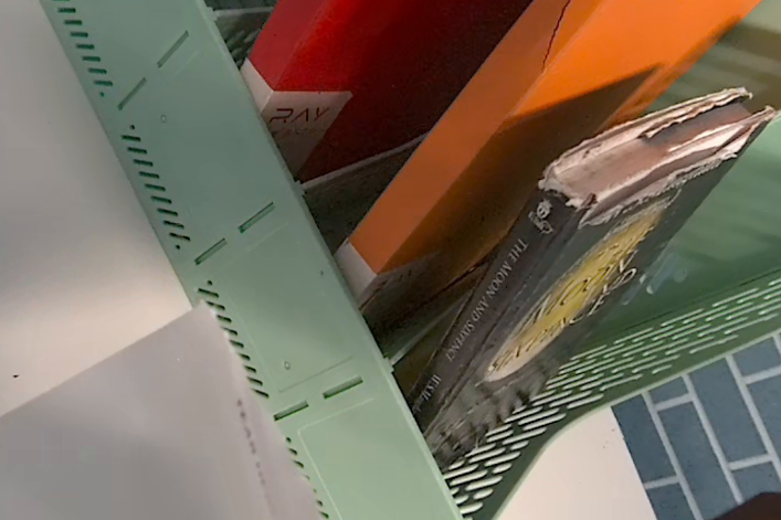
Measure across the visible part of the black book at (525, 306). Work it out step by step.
Physical span ≈ 16.9 cm
Edges: (423, 432), (697, 98)
Span in the image = √((697 − 423)² + (432 − 98)²) = 432 px
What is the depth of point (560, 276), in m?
0.275
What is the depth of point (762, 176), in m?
0.432
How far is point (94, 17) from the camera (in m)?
0.352
